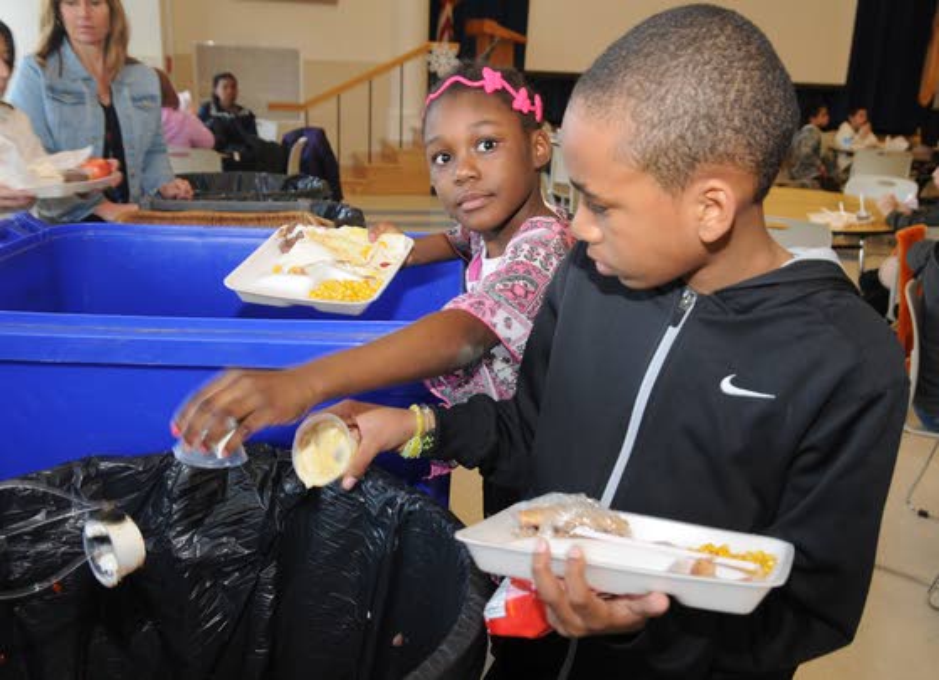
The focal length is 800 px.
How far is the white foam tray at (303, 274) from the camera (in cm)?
134.4
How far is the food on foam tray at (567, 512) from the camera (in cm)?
71.1
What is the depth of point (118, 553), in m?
0.949
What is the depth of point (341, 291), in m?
1.312
